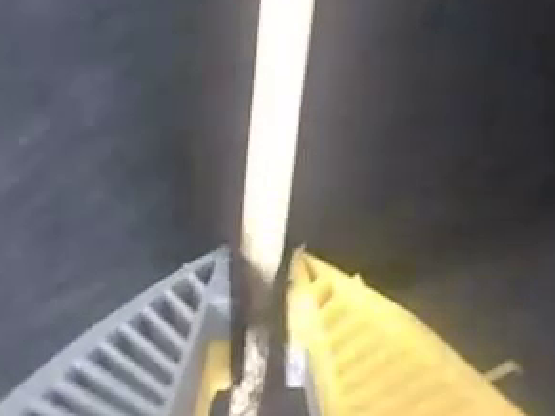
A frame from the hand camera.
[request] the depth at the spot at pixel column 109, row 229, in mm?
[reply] 137 mm
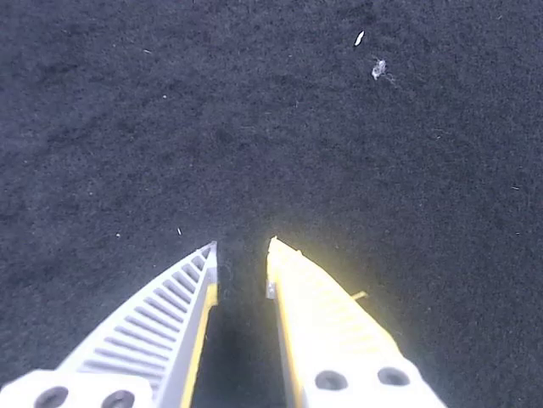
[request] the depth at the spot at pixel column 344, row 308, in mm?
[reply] 98 mm
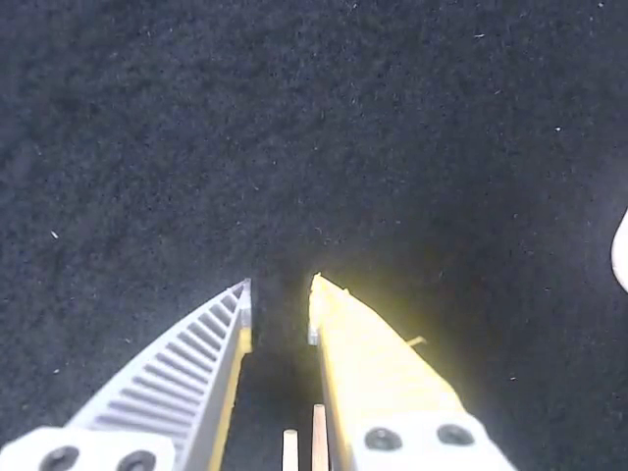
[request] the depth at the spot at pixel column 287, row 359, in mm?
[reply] 151 mm
